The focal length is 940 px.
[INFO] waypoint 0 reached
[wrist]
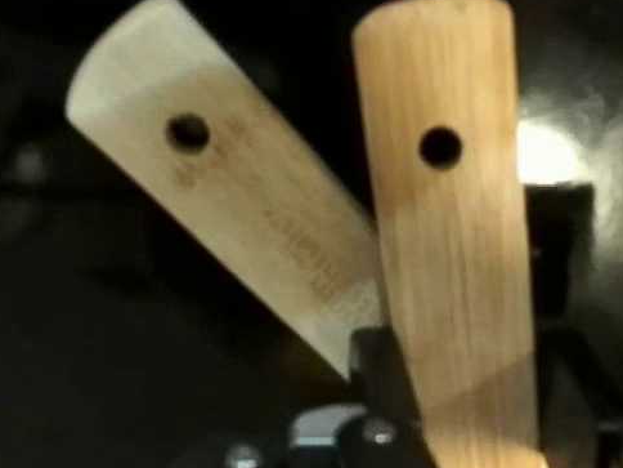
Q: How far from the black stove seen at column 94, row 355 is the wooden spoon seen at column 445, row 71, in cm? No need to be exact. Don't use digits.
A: Nine centimetres
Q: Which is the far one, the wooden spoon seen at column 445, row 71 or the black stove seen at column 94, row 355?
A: The black stove
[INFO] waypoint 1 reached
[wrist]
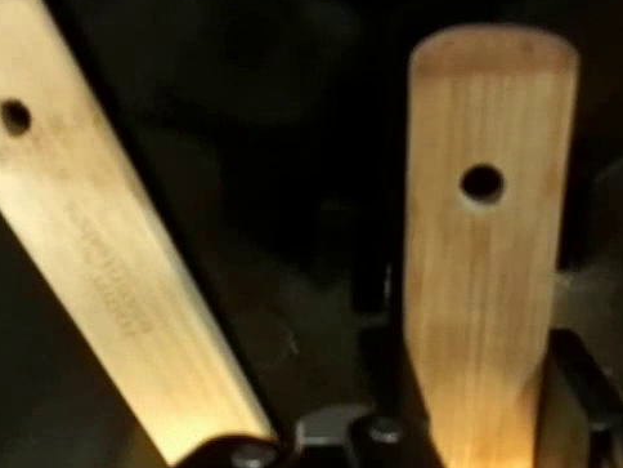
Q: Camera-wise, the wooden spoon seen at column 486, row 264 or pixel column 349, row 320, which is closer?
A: The wooden spoon seen at column 486, row 264
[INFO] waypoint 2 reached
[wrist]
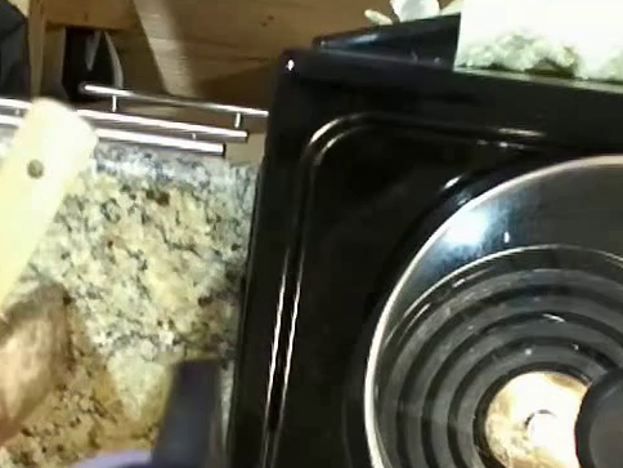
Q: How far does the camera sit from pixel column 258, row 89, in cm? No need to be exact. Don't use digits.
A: One hundred thirty-two centimetres
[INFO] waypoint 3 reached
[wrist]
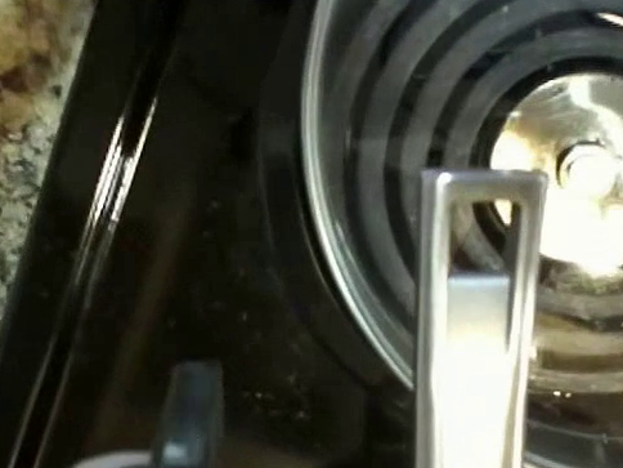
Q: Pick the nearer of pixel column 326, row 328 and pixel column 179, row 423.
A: Pixel column 179, row 423
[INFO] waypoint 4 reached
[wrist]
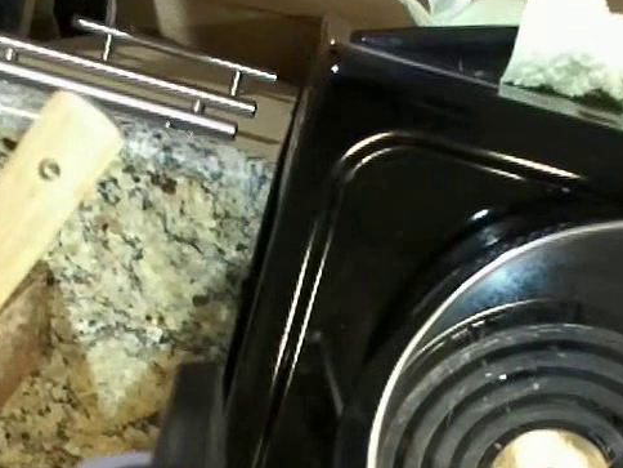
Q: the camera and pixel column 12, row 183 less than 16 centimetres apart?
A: Nope
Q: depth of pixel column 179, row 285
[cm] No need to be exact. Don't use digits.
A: Forty-five centimetres
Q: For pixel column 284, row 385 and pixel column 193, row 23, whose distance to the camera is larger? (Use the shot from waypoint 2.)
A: Pixel column 193, row 23
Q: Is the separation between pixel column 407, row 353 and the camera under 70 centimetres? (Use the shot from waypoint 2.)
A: Yep
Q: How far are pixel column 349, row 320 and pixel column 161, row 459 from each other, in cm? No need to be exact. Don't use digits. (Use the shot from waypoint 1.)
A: Five centimetres
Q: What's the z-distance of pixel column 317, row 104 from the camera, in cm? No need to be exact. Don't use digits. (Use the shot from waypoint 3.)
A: Twenty-four centimetres
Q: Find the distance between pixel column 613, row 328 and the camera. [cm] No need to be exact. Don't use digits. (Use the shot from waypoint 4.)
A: Thirty-nine centimetres
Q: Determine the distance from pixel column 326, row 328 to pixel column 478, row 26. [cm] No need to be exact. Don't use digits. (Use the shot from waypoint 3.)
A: Ten centimetres
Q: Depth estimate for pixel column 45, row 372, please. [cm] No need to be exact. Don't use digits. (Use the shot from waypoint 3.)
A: Twenty-nine centimetres
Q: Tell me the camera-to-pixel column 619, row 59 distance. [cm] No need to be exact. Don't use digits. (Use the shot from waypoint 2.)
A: Forty-eight centimetres
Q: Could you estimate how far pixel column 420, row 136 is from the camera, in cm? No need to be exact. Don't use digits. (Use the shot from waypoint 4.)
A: Thirty-eight centimetres
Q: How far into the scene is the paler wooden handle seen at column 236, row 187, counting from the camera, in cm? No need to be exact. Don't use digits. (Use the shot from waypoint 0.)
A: Sixteen centimetres
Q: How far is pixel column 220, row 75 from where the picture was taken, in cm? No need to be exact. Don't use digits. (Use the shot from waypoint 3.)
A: Twenty-seven centimetres
